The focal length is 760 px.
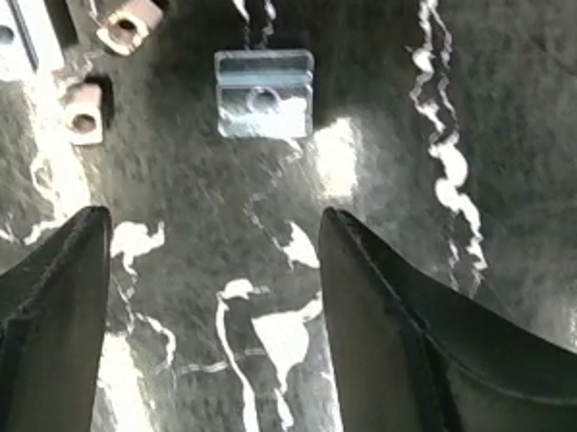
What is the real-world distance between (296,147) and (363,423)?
0.07 m

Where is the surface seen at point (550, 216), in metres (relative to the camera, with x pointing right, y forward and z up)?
(0.061, 0.183, 0.000)

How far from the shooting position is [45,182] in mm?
175

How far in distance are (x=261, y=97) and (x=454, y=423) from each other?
0.10m

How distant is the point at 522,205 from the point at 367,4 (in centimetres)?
6.2

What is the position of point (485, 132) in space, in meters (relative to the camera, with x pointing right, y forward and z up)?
(0.043, 0.170, 0.019)

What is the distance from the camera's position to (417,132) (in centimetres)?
17.0

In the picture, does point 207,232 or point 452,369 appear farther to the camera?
point 207,232

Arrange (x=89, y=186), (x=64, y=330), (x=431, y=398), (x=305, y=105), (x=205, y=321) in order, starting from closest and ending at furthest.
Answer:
(x=431, y=398)
(x=64, y=330)
(x=305, y=105)
(x=89, y=186)
(x=205, y=321)

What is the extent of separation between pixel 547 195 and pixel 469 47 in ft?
0.14

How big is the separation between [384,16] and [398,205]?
0.05 metres

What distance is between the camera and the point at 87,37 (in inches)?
6.10

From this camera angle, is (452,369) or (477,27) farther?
(477,27)

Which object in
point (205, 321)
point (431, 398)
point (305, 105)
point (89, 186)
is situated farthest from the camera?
point (205, 321)

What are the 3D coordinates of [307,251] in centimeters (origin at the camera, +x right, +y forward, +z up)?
(0.4, 18.8, -0.8)

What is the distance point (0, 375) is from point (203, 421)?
0.15 m

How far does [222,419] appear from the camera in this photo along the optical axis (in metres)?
0.22

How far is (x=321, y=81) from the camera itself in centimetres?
16.2

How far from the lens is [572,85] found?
164 millimetres

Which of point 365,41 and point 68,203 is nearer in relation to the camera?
point 365,41

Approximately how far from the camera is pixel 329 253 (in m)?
0.14

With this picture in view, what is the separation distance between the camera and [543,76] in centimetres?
16.3

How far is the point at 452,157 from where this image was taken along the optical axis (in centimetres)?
17.4
